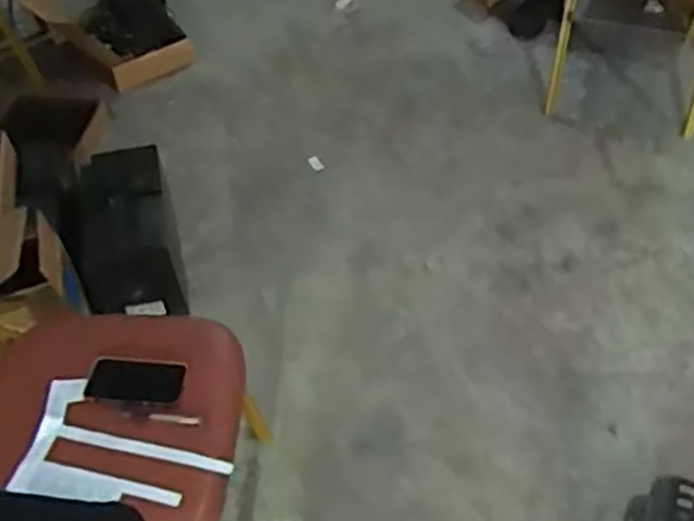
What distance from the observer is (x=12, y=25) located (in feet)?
7.35

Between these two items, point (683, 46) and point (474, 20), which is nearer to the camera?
point (683, 46)

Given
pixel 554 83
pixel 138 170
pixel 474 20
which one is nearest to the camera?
pixel 138 170

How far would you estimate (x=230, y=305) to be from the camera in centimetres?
193.0

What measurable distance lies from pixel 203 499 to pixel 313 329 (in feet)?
2.20

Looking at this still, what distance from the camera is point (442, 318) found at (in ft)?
5.83

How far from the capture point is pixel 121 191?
1767 mm

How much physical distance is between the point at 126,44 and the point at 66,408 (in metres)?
1.39

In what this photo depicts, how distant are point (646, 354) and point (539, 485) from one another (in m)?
0.46

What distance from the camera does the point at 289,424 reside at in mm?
1693

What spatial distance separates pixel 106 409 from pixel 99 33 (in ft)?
4.60

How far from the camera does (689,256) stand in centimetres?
179.3

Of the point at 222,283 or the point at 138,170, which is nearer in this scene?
the point at 138,170

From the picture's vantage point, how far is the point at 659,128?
228.1 centimetres

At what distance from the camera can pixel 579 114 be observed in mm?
2271

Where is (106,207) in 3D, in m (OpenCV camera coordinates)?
(-0.501, -0.112, 1.750)

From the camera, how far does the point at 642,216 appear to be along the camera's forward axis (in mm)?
2033

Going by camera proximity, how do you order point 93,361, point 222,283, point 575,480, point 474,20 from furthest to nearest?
point 474,20
point 222,283
point 575,480
point 93,361

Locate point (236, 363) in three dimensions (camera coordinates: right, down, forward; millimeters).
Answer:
(-167, 156, 1252)

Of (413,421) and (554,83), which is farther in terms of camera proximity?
(554,83)

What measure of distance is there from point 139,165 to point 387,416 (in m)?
0.74

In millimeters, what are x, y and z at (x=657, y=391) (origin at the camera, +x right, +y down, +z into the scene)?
(650, 273, 1658)

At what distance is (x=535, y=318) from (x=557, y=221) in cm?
50.7
